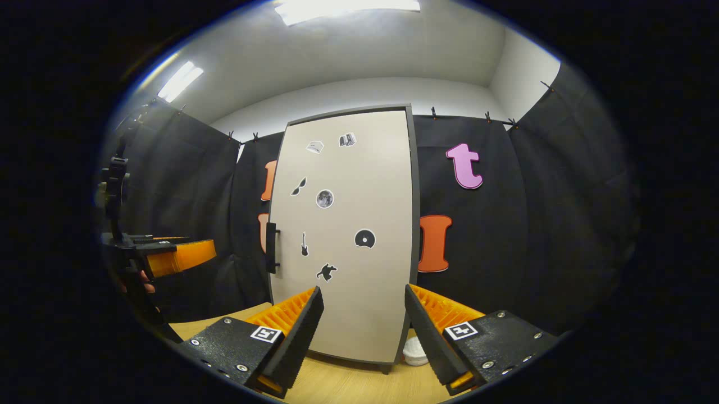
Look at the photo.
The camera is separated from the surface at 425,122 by 0.77 metres.
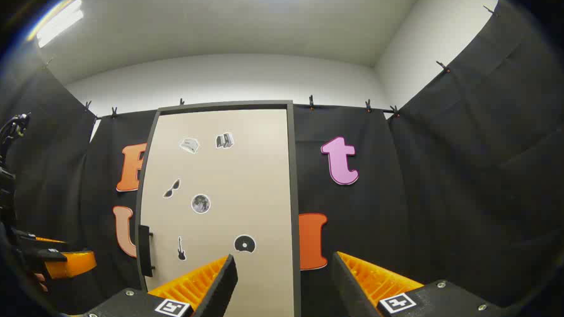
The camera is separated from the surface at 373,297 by 0.08 metres.
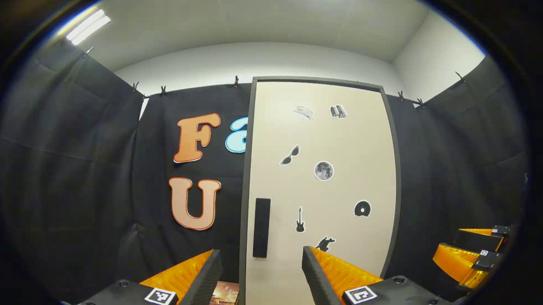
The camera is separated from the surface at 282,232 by 0.33 metres.
